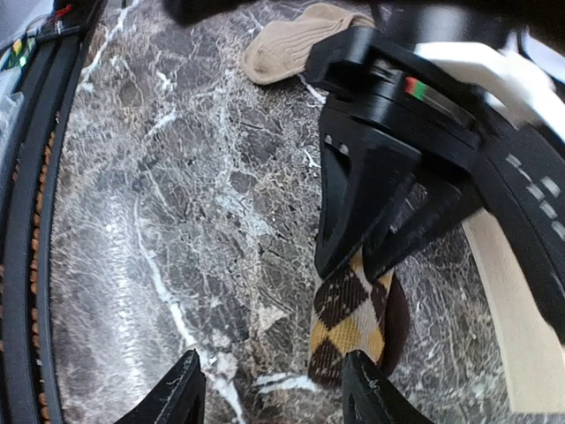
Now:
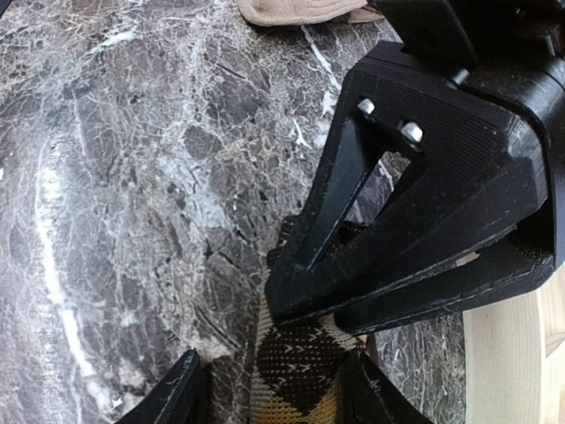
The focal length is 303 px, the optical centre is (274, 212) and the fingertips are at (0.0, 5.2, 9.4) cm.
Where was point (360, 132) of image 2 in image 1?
[335, 153]
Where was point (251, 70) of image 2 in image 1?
[265, 121]
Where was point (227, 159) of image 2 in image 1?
[262, 189]
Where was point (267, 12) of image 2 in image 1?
[266, 73]
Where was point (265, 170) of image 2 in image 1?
[290, 191]
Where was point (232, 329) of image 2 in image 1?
[285, 298]
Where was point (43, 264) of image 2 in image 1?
[152, 278]
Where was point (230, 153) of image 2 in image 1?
[264, 184]
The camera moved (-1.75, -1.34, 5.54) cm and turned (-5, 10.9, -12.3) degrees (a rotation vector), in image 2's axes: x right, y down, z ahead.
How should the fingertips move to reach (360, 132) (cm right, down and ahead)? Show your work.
Same point in image 1: (335, 153)
Lens distortion: small
With the camera's turn undone = (335, 153) rotated by (5, -10.9, 12.3) degrees = (291, 135)
Shift in x = 291 − 360 = -69 px
Pixels from centre = 291 − 274 = 17 px
Depth = (focal length × move right − pixels from centre × move ahead) / shift = (303 × (-1.75) − 17 × 5.54) / (-69) = (-530.25 − 94.18) / (-69) = -624.43 / (-69) = 9.0 cm
Right of the camera ≈ 2.7 cm
Down from the camera ≈ -2.5 cm
From the fingertips = (right, down, depth) − fingertips = (2.7, -2.5, 9.0) − (0.0, 5.2, 9.4) = (2.7, -7.7, -0.4) cm
Between the fingers? no
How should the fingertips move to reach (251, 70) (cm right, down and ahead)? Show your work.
Same point in image 1: (265, 121)
Lens distortion: too large to triangulate
Estimated depth ≈ 15.2 cm
Right of the camera ≈ -1.3 cm
Down from the camera ≈ -7.7 cm
From the fingertips = (right, down, depth) − fingertips = (-1.3, -7.7, 15.2) − (0.0, 5.2, 9.4) = (-1.3, -12.9, 5.8) cm
Between the fingers? no
